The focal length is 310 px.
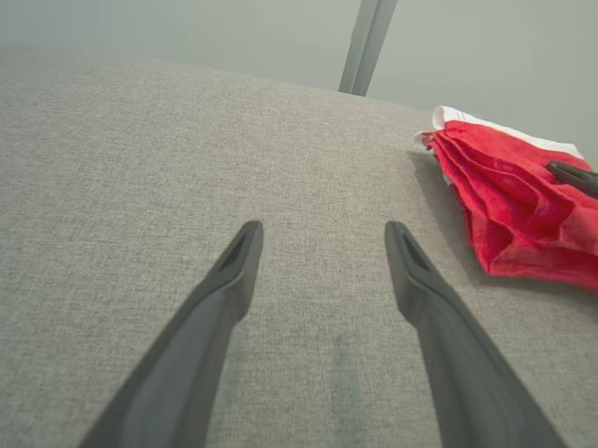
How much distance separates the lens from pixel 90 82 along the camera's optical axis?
26.6cm

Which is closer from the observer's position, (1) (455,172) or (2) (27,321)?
(2) (27,321)

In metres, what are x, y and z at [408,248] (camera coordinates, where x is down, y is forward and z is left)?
(0.007, 0.090, -0.033)

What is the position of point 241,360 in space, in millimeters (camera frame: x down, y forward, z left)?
(58, 131, 24)

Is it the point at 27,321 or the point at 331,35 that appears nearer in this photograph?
the point at 27,321

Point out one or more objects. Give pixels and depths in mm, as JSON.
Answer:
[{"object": "garment", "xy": [514, 198], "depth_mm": 190}]

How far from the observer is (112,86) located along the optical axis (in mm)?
268

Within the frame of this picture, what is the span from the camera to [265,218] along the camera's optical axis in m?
0.18

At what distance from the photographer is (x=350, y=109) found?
1.077 feet

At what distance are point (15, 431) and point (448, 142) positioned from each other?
272 mm

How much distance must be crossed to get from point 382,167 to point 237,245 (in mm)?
182

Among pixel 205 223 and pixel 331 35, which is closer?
pixel 205 223

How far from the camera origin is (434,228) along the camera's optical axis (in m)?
0.20

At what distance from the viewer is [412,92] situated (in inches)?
27.63

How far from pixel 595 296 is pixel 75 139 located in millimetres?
366

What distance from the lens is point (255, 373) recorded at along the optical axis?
0.424ft

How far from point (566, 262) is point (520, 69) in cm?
71.2

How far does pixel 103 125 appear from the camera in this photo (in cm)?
22.2
